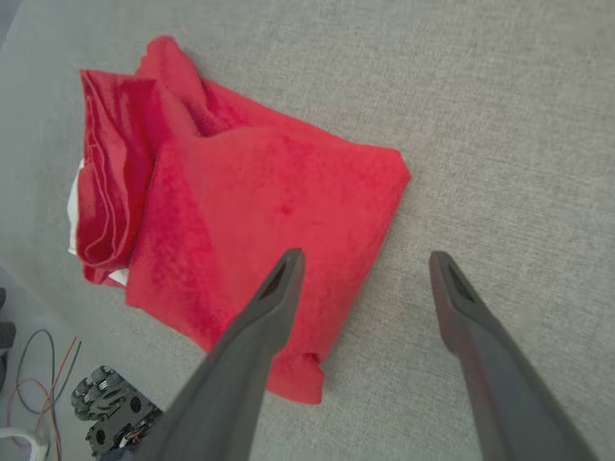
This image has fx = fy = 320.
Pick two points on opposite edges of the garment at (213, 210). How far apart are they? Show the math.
True size ≈ 14.2 cm
Edge pixels: (159, 320), (265, 107)
Size in the image = √((265 − 159)² + (320 − 107)²) = 238 px
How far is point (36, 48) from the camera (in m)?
0.335
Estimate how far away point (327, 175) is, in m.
0.158
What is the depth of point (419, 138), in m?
0.171
